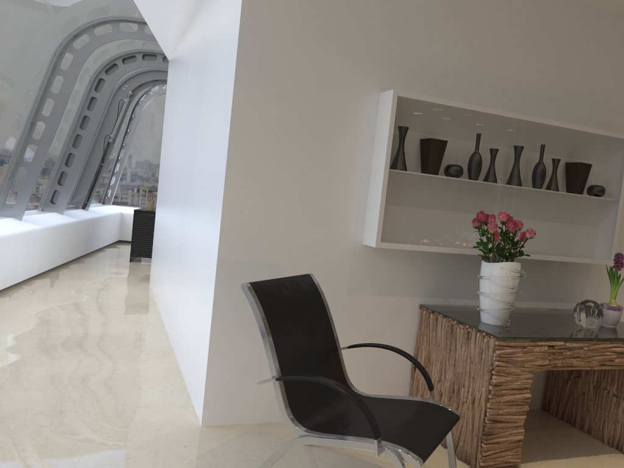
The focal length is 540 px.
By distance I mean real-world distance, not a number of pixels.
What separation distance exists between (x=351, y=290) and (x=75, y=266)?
5.78 m

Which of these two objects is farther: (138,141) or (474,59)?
(138,141)

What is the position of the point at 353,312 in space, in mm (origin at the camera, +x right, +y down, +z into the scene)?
(260, 487, 3363)

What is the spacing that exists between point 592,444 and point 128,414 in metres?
2.87

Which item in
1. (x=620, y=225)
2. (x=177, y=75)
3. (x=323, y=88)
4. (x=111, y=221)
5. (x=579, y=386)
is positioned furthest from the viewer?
(x=111, y=221)

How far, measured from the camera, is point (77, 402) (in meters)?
3.24

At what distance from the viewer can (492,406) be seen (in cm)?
284

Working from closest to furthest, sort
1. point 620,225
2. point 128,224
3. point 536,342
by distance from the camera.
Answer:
point 536,342, point 620,225, point 128,224

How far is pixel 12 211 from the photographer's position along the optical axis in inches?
256

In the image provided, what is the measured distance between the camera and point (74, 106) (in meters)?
7.68

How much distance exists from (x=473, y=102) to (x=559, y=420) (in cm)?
228

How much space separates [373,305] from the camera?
341cm

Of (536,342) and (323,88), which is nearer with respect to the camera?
(536,342)

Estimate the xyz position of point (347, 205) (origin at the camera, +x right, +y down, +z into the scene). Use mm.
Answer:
(216, -172, 3273)

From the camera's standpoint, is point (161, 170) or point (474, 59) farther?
point (161, 170)

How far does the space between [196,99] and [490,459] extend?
10.7 feet

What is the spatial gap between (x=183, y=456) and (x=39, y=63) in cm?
511

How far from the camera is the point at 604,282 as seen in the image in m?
4.08

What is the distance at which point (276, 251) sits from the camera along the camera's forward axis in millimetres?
3146

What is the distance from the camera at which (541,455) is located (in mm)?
3193

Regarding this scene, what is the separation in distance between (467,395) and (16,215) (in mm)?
5750

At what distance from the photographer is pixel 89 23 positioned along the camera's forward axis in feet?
20.9

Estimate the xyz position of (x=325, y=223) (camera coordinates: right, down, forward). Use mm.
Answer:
(78, -60, 3234)
